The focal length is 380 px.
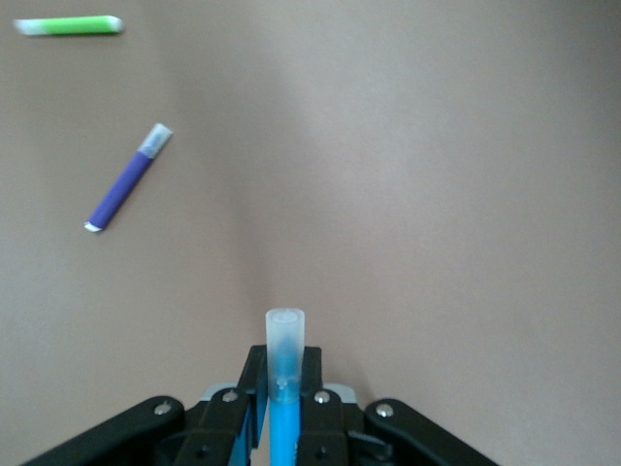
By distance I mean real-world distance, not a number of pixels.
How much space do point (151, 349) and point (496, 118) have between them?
38.5cm

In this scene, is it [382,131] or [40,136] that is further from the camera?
[40,136]

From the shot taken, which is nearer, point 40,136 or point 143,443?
point 143,443

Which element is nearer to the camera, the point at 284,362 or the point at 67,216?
the point at 284,362

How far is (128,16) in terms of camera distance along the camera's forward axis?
1.379ft

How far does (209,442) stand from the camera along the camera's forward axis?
0.093m

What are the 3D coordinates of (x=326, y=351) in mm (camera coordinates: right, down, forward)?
(12, 104, 331)

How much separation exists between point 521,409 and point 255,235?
0.266 meters

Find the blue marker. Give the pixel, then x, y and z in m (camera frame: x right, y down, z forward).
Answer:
[284,379], at (-0.011, 0.057, 0.147)

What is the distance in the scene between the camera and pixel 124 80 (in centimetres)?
41.1

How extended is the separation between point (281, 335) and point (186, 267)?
0.248 meters

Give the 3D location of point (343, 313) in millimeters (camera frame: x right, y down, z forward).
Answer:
(27, 69, 332)

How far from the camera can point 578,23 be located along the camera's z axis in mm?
318

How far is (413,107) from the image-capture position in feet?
1.115

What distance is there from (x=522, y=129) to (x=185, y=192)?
0.317 metres

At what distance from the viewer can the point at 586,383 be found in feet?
0.941

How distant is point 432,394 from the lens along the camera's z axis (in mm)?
309

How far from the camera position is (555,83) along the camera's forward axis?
31.6 cm
